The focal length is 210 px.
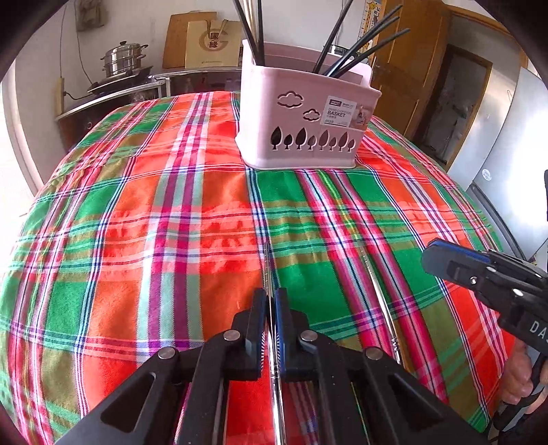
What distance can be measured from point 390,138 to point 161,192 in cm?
46.9

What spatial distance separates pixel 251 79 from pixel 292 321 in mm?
196

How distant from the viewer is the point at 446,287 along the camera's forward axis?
0.488ft

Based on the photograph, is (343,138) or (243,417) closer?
(243,417)

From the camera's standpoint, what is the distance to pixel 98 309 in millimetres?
99

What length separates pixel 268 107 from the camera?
0.17m

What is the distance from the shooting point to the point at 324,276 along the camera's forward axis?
0.14 meters

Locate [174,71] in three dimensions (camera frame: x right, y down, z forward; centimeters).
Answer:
(-51.7, -89.6, 76.0)

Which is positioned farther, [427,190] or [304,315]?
[427,190]

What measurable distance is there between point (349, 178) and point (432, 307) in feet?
0.54

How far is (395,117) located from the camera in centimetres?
121.1

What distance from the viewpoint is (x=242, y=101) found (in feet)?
0.69

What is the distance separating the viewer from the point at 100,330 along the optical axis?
3.58 inches

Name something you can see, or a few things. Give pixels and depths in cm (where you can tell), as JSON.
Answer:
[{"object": "metal chopstick", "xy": [268, 270], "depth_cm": 14.0}, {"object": "wooden door", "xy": [404, 79]}, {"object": "plaid tablecloth", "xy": [154, 239], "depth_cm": 13.8}, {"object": "paper bag", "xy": [212, 45]}, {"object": "steel steamer pot", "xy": [125, 61]}, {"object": "pink utensil basket", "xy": [301, 113], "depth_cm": 17.6}]

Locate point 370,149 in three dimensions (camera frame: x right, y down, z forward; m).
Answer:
(0.167, -0.151, 0.303)

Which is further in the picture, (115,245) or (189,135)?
(189,135)

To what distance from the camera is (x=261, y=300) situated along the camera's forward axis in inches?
4.11

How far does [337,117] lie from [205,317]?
0.22 metres
